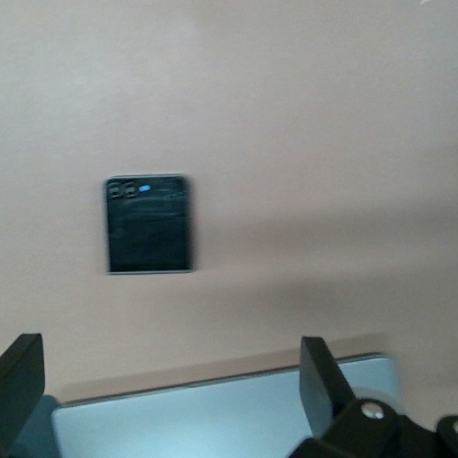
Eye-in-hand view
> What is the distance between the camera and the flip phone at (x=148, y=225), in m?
Roughly 0.37 metres from the viewpoint.
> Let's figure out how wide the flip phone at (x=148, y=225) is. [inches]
Roughly 3 inches.
